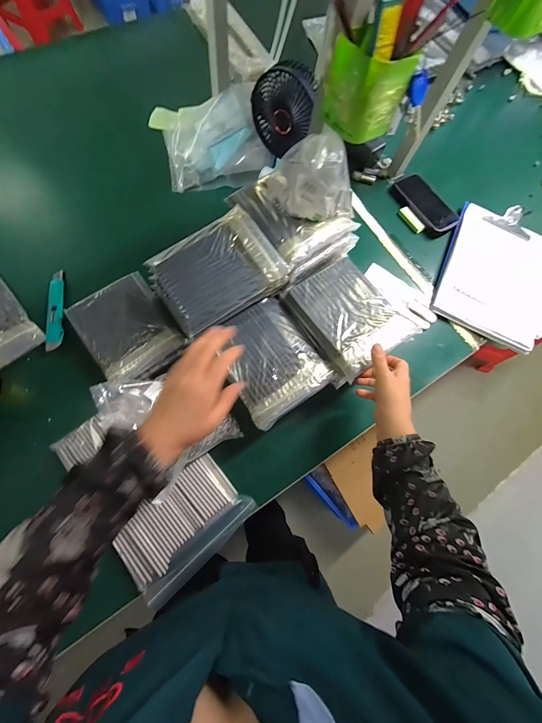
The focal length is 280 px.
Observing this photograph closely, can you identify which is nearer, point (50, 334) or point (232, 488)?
point (232, 488)

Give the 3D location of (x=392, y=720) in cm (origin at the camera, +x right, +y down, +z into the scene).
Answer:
(7.4, 21.8, 16.8)

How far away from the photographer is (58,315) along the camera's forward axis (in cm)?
52.3

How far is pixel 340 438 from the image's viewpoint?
51.5 cm

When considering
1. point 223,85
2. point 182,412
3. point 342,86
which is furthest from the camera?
point 223,85

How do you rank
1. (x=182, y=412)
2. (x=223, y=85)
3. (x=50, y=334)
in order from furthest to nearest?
1. (x=223, y=85)
2. (x=50, y=334)
3. (x=182, y=412)

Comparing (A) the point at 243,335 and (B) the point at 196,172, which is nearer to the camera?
(A) the point at 243,335

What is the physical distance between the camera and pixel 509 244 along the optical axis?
65.8 cm

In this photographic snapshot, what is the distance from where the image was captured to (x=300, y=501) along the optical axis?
110.1 centimetres

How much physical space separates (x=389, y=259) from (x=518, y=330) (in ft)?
1.03

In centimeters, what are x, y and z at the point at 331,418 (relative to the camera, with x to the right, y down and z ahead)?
(11.4, 10.7, 52.1)

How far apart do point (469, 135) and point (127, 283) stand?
1.03 m

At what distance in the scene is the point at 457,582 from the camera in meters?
0.27

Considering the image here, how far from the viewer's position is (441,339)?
572 millimetres

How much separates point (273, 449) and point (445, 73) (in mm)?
772

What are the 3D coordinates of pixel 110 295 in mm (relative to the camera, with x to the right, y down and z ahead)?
(-295, -120, 505)

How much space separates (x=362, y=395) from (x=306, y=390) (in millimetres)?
93

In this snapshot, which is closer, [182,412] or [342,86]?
[182,412]

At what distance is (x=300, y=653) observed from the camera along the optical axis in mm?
209

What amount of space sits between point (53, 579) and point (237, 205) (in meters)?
0.52

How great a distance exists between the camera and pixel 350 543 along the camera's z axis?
103.1cm

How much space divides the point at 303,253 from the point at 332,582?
3.909ft

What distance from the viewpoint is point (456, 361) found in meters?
0.56
